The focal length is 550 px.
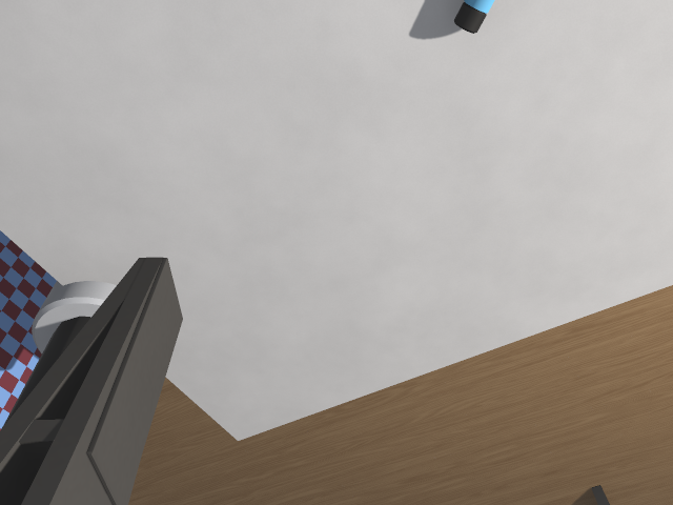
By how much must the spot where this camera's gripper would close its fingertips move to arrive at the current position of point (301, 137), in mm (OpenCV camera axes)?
(-40, -73, 248)

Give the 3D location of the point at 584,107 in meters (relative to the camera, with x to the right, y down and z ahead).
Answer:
(0.143, -0.084, 0.318)

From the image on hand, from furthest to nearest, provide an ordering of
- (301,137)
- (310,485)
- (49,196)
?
(310,485) → (49,196) → (301,137)

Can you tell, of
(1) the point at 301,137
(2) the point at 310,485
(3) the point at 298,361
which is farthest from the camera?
(2) the point at 310,485

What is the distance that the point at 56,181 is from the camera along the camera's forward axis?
34.0cm

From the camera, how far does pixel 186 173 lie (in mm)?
339

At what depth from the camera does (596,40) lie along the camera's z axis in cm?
29.5

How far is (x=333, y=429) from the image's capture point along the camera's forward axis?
72.45 inches

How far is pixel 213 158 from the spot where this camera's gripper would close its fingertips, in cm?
27.9

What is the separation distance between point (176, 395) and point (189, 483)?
50.8cm

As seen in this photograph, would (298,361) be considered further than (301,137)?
Yes

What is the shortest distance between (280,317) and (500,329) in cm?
17.0

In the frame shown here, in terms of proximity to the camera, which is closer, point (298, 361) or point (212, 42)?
point (212, 42)

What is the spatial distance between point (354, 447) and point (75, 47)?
1.805 metres

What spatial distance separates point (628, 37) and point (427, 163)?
4.92 inches

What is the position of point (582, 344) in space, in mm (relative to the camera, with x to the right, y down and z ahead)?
(721, 270, 1613)

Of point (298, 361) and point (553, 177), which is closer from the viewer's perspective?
point (553, 177)

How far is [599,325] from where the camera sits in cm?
156.7

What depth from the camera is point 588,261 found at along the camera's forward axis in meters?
0.387

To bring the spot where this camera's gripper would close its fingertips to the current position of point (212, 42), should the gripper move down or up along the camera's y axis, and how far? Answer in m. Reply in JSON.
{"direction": "up", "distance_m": 0.116}

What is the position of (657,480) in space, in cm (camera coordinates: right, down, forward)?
(121.0, 85.7, 207.0)

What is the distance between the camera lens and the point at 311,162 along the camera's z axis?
336 millimetres

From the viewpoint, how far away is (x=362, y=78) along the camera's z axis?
12.01 inches

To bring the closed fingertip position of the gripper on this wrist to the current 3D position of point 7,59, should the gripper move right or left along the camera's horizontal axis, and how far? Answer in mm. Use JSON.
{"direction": "left", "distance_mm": 195}

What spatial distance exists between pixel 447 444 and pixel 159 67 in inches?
72.50

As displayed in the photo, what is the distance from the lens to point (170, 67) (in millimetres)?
300

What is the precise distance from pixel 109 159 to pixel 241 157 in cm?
7.9
